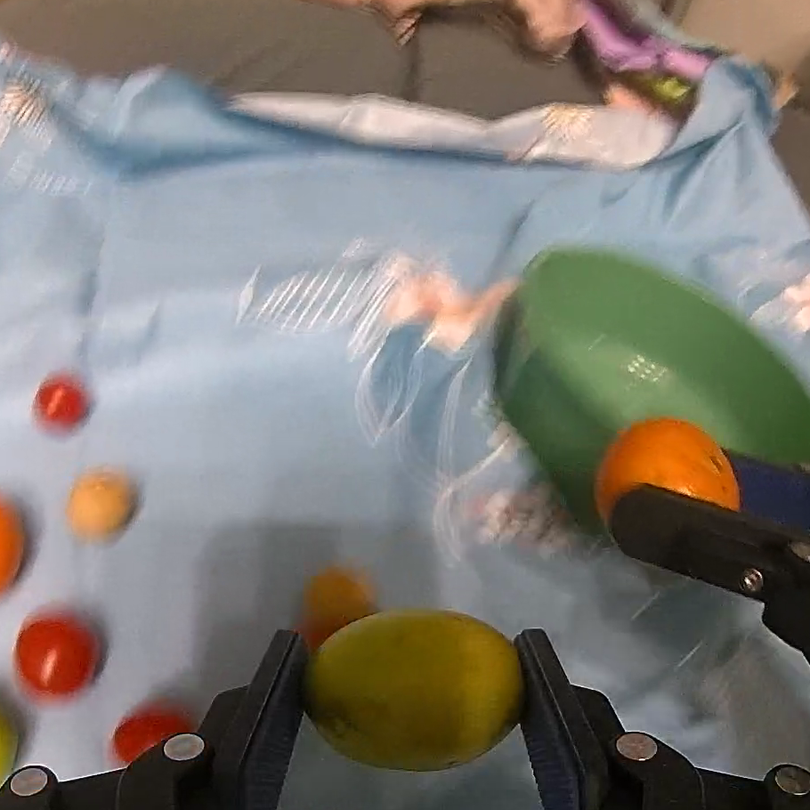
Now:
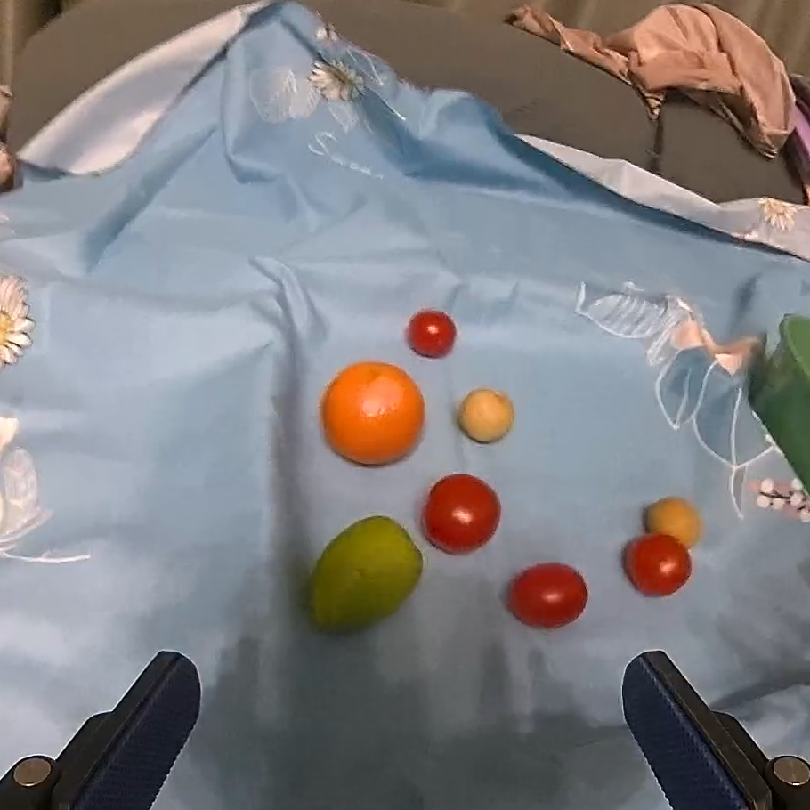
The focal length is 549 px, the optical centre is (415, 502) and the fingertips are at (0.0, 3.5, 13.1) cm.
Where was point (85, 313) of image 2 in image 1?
out of view
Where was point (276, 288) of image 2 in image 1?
out of view
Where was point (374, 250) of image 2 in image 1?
[13, 311]
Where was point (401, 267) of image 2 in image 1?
[31, 328]
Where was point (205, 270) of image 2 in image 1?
out of view
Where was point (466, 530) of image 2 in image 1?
[56, 676]
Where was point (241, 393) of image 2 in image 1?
out of view
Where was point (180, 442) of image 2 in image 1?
out of view
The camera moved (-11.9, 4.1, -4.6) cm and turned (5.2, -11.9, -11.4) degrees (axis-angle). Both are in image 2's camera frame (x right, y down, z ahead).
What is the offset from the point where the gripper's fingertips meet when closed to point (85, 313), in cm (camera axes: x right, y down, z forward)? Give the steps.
Match in image 1: out of view, so can't triangulate
Depth by eye ≈ 24.0 cm
Right of the camera ≈ -17.4 cm
Down from the camera ≈ -10.0 cm
Offset = (right, down, depth) − fingertips = (-17.4, -10.0, 24.0) − (0.0, 3.5, 13.1) = (-17.4, -13.5, 10.9) cm
If I closed now, would that point be between the fingertips? no
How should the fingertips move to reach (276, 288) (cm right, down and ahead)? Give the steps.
Match in image 1: out of view, so can't triangulate
Depth by eye ≈ 25.8 cm
Right of the camera ≈ -7.1 cm
Down from the camera ≈ -10.9 cm
Offset = (right, down, depth) − fingertips = (-7.1, -10.9, 25.8) − (0.0, 3.5, 13.1) = (-7.1, -14.4, 12.7) cm
If I closed now, would that point be between the fingertips? no
